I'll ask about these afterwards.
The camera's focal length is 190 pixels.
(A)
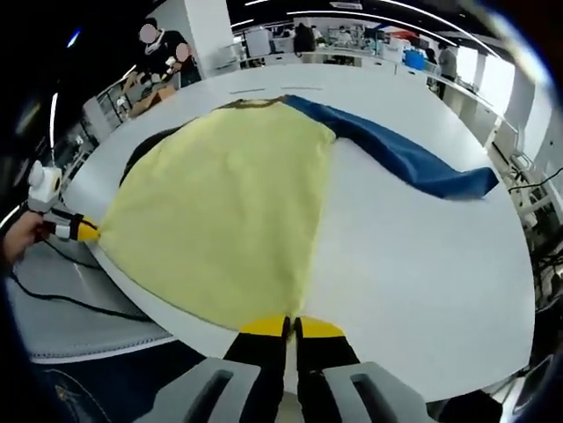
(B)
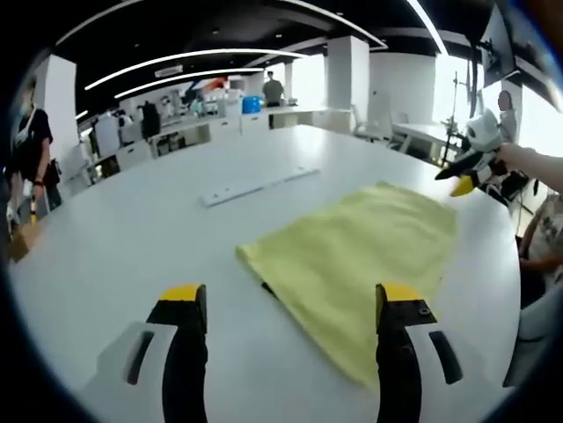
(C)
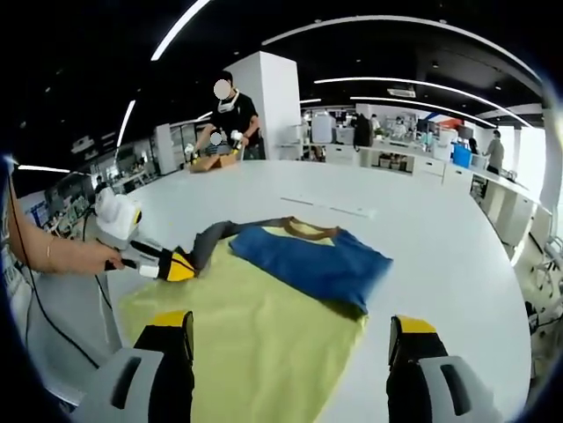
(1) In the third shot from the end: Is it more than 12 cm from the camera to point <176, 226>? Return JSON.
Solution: {"estimate": true}
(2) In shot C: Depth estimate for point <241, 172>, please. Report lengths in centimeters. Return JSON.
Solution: {"estimate_cm": 102.3}
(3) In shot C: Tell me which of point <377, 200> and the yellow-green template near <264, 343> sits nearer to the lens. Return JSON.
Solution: {"estimate": "yellow-green template near <264, 343>"}
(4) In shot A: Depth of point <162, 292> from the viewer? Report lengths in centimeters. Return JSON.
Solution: {"estimate_cm": 14.5}
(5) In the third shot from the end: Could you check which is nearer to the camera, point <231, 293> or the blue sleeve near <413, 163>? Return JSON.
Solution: {"estimate": "point <231, 293>"}
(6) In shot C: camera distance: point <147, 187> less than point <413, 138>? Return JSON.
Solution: {"estimate": true}
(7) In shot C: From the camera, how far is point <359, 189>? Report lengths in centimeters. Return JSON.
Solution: {"estimate_cm": 63.0}
